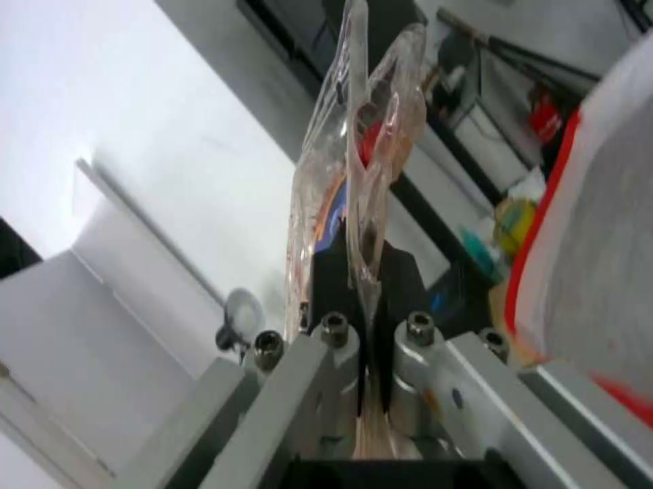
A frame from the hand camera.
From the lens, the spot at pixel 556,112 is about 234 centimeters away.
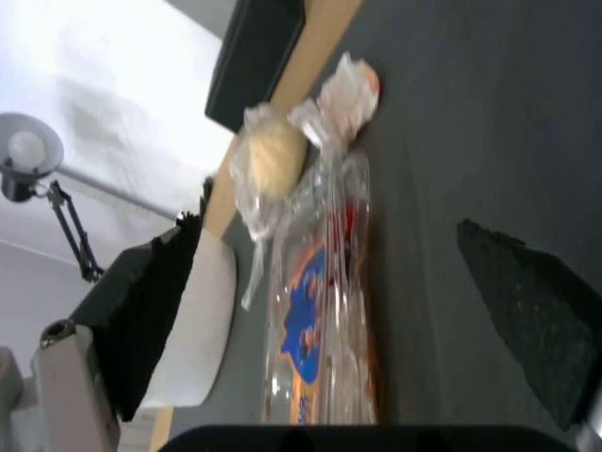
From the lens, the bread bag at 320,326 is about 18 centimeters away.
